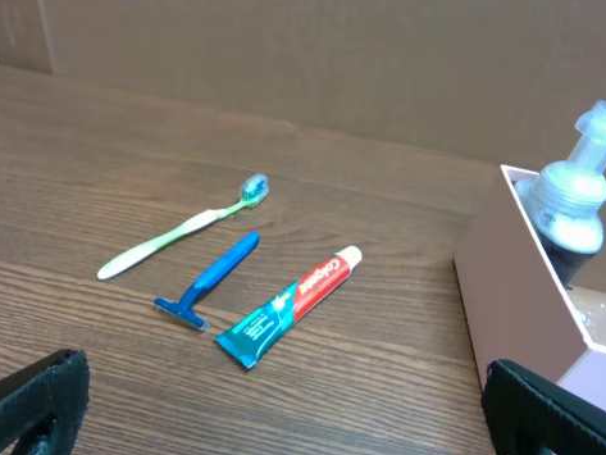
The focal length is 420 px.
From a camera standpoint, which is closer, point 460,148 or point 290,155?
point 290,155

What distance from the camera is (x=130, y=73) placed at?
1.966ft

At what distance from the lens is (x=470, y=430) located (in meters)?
0.265

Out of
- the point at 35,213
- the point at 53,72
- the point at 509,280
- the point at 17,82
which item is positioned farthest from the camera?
the point at 53,72

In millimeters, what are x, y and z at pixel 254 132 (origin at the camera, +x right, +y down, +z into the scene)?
(-67, -128, 562)

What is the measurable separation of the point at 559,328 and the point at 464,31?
41.8 cm

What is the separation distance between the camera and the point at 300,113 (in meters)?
0.603

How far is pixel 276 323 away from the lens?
0.954 ft

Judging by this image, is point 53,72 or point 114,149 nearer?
point 114,149

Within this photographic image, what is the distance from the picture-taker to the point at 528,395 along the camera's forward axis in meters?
0.080

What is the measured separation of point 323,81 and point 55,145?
34.5 centimetres

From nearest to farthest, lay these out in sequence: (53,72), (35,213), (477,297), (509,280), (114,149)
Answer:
1. (509,280)
2. (477,297)
3. (35,213)
4. (114,149)
5. (53,72)

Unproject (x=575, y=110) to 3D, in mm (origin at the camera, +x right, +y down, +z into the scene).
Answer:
(356, -153, 556)

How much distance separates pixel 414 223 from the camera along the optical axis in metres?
0.446

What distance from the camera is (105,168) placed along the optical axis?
1.426ft

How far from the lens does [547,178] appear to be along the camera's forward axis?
0.953ft

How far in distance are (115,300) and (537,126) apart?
56.3cm

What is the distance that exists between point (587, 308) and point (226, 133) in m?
0.437

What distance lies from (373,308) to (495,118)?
0.378 metres

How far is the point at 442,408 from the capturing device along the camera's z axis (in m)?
0.274

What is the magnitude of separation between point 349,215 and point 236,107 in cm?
28.0

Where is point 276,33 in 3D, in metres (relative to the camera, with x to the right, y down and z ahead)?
(-0.036, -0.253, 0.542)

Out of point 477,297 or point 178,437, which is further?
point 477,297
